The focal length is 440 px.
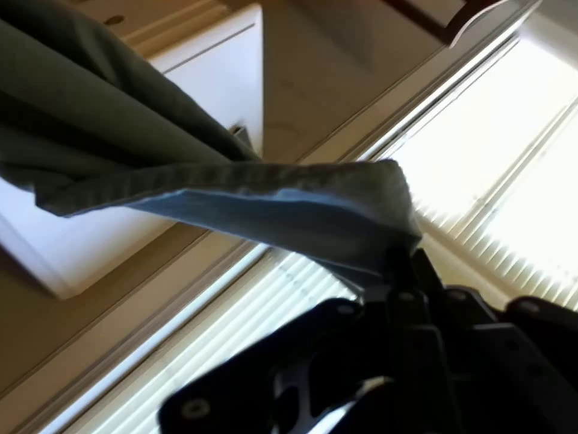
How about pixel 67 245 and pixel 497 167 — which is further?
pixel 497 167

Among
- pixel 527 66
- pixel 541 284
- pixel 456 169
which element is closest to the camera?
pixel 541 284

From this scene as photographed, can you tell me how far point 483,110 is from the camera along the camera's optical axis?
1206 mm

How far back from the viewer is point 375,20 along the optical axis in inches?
51.00

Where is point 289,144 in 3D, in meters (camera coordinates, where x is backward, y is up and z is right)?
(-1.033, 0.169, 0.002)

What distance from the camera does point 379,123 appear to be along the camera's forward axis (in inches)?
42.49

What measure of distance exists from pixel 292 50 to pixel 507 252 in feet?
2.491

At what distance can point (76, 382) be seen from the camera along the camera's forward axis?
738 millimetres

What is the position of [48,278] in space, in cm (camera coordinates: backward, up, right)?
(-70.7, -9.3, -36.3)

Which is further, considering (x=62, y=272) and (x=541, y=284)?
(x=541, y=284)

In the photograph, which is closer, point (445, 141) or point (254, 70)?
point (254, 70)

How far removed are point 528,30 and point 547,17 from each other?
84mm

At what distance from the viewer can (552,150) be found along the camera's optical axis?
3.762ft

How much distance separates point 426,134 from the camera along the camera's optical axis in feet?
3.784

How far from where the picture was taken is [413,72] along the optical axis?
1181 millimetres

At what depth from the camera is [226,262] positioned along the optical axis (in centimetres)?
85.0

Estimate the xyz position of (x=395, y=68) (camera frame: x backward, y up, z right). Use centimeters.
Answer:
(-118.8, 40.6, 29.1)

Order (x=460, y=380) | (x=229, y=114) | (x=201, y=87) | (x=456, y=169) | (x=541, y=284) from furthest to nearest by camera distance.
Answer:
(x=456, y=169) → (x=541, y=284) → (x=229, y=114) → (x=201, y=87) → (x=460, y=380)

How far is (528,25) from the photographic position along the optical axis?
4.530ft

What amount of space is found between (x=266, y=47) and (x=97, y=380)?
2.904ft

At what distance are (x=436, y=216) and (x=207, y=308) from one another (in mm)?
564

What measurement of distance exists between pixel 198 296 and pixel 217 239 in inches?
4.75

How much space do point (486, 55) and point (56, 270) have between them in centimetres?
122.8
